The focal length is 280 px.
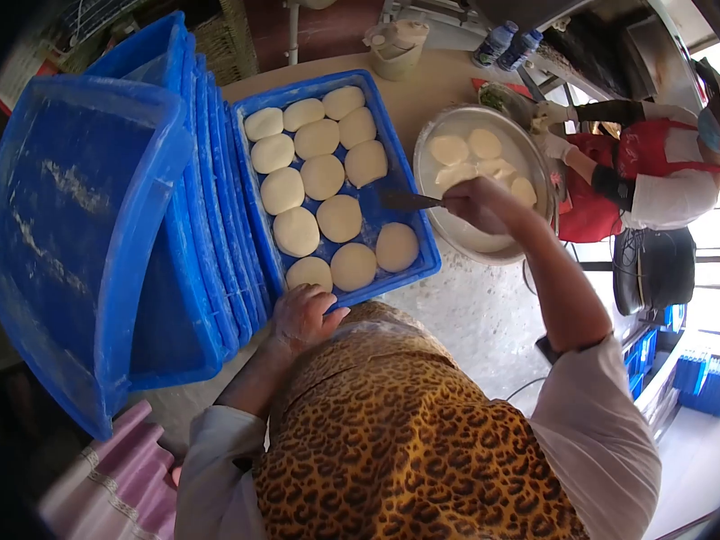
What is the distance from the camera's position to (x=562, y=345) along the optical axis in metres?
0.30

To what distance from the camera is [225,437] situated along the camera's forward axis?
0.28 m

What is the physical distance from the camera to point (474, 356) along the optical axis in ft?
4.79

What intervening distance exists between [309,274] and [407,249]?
0.20 meters

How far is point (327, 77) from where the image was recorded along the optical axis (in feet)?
1.57

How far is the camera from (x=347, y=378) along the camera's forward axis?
12.56 inches

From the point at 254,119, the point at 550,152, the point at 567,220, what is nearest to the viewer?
the point at 254,119

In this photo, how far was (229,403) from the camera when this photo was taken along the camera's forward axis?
33.4 cm

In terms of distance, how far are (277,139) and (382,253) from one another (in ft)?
1.07

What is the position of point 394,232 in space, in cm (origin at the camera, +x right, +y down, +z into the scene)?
(6.8, -7.5, 54.7)

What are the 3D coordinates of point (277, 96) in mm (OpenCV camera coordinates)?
(-181, -361, 480)

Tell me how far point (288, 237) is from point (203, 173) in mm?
237

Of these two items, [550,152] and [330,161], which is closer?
[330,161]

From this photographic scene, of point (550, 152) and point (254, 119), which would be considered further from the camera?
point (550, 152)

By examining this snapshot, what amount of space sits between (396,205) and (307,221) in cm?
18.1

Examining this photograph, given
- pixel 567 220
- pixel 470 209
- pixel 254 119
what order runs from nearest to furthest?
1. pixel 470 209
2. pixel 254 119
3. pixel 567 220

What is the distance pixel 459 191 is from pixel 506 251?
0.24 metres

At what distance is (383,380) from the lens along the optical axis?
0.30 m

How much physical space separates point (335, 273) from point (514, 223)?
1.122 ft

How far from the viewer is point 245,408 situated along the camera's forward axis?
33.2 centimetres

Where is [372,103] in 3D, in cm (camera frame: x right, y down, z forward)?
(2.2, -35.7, 51.5)

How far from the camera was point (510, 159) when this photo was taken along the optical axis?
62.2cm
